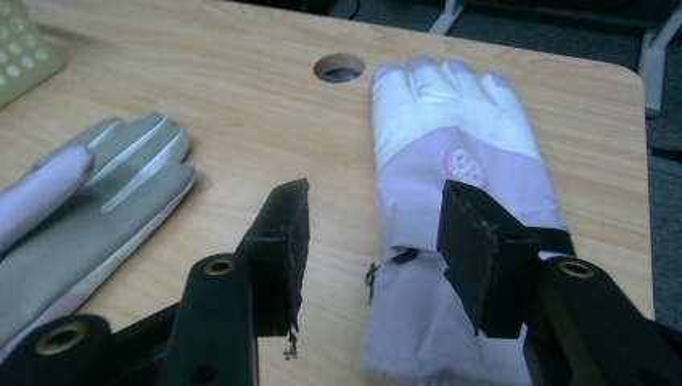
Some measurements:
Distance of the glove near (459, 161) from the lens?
20.4 centimetres

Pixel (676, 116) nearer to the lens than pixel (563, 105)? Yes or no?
no

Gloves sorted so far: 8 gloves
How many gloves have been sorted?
8 gloves

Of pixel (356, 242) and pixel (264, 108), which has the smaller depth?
pixel (356, 242)

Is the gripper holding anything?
No, it looks empty.

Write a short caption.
An open black gripper faces lavender gloves on a wooden table.

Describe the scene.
A light wood-grain table holds a lavender and white glove on the right and a grey and lavender one on the left. Black gripper jaws reach in from the bottom, and the table has a round hole near its far edge. Part of a pale green object with holes shows at the left, and a dark floor is visible beyond the table.

